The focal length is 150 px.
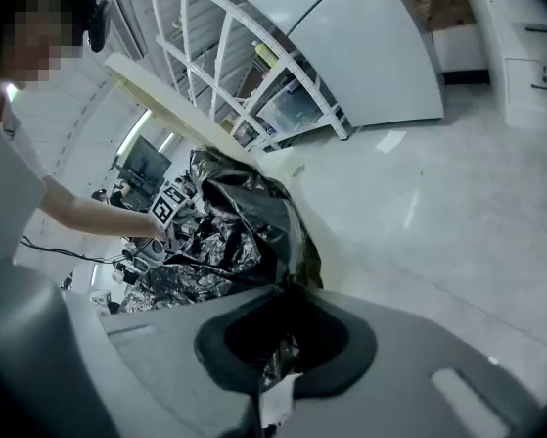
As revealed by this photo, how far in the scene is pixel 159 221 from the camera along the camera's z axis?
0.338m

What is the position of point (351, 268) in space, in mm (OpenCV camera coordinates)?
(250, 164, 427)

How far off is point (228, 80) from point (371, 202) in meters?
1.896

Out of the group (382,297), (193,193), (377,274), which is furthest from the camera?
(193,193)

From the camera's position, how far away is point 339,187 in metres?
0.666

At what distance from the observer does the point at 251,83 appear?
5.344 ft

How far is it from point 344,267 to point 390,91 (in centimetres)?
76.9

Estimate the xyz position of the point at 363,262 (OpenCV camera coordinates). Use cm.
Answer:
(28.0, 13.9, 40.8)

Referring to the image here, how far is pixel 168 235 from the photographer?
35.7 cm

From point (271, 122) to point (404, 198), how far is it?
4.175 ft

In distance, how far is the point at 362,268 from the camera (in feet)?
1.311

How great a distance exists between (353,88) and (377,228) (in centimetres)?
68.3

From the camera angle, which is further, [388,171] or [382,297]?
[388,171]

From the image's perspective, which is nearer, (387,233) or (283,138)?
(387,233)

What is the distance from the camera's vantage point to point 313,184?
2.759 feet

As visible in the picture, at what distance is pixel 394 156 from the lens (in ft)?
1.603

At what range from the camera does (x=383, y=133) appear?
1.968ft

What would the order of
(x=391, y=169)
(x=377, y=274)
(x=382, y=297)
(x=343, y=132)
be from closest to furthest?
1. (x=382, y=297)
2. (x=377, y=274)
3. (x=391, y=169)
4. (x=343, y=132)

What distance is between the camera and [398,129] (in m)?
0.527

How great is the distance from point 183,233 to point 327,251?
0.483 m

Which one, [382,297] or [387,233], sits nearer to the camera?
[382,297]

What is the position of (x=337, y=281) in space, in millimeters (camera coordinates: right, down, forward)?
(206, 209, 441)

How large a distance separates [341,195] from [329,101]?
0.708m
